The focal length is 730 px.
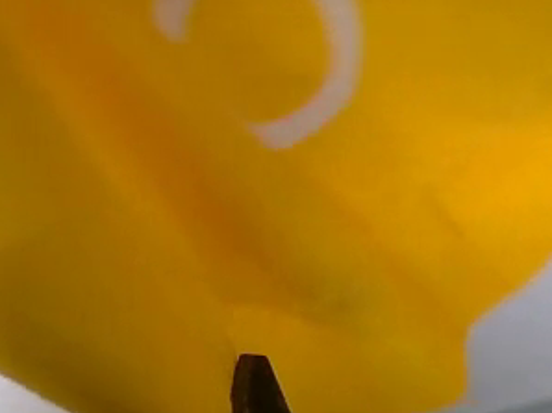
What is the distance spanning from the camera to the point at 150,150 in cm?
15.1

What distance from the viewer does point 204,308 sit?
16.5 cm

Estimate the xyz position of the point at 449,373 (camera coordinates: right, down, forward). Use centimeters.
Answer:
(4.7, 4.5, 19.2)

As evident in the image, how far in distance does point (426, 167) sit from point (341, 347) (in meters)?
0.049

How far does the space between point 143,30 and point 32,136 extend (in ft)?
0.098

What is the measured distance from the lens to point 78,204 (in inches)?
5.85

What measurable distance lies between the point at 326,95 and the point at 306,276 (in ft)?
0.139

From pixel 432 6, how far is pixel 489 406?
114mm

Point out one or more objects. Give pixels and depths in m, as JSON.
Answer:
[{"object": "yellow pillowcase", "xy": [99, 191], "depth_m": 0.149}]

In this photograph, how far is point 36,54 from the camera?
13.8 cm

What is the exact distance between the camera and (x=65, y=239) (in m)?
0.148

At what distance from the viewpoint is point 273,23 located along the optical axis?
0.484ft

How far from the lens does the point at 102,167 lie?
149 millimetres

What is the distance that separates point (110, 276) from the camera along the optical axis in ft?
0.500

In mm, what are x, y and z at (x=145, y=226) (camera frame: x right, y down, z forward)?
(-28, 5, 155)
